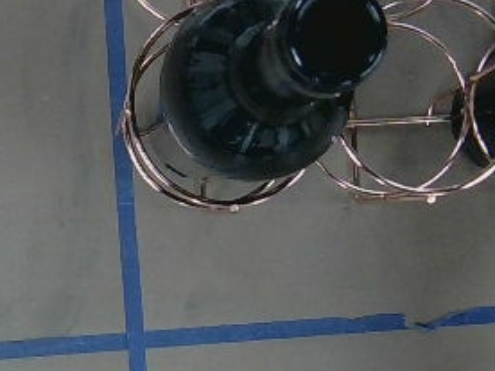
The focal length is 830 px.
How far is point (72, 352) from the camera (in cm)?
46.4
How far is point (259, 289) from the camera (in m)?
0.468
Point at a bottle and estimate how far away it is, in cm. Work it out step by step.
Location: (237, 43)
Edges: (182, 24), (347, 115)
Span in pixels = sqrt((347 - 182)**2 + (115 - 24)**2) = 188 px
Real span ~ 6.8 cm
Depth = focal length * real span / span in pixels = 830 * 6.8 / 188 = 30.0 cm
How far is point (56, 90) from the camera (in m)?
0.458
